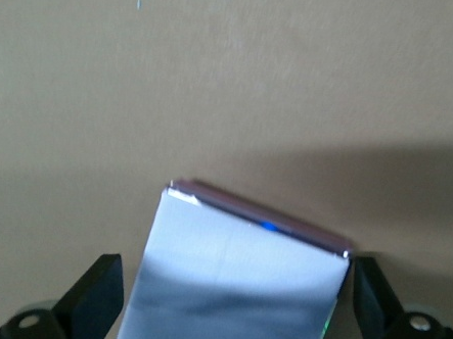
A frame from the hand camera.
fingertip distance (the phone seen at column 237, row 286) = 2.1 centimetres
